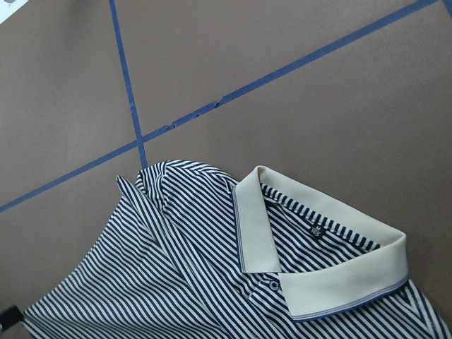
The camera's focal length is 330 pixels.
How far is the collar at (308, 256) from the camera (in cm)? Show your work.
Actual size ≈ 15.9 cm
Edge pixels: (237, 221), (385, 294)
Size in pixels = √((385 - 237)² + (294 - 221)²) = 165 px
Distance from the camera = focal length × actual size / size in pixels = 330 × 15.9 / 165 = 31.8 cm
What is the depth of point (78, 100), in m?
0.54
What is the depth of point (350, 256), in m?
0.31
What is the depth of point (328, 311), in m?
0.31
